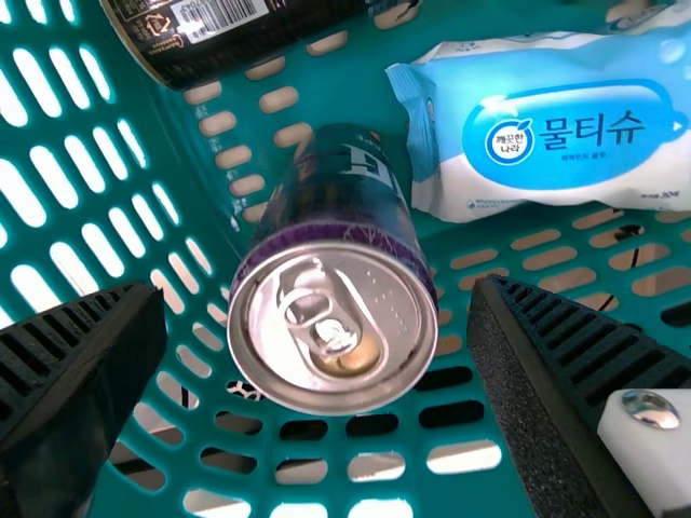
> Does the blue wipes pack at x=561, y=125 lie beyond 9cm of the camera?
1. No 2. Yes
2.
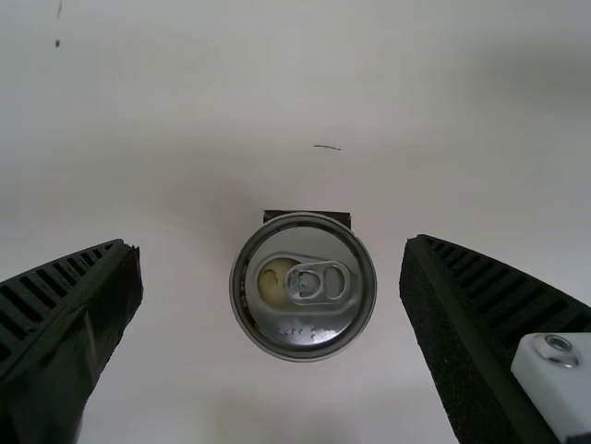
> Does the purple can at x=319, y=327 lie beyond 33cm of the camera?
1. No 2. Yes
1.
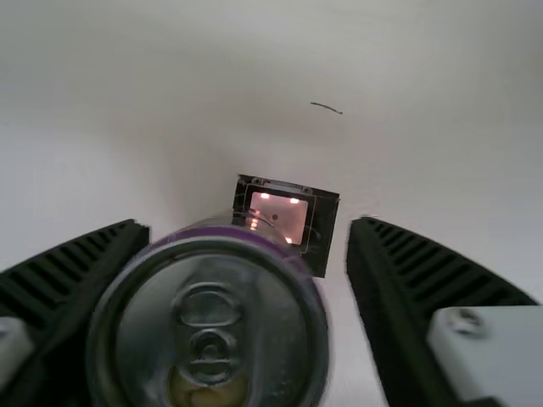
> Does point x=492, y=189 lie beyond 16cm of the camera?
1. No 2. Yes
2.
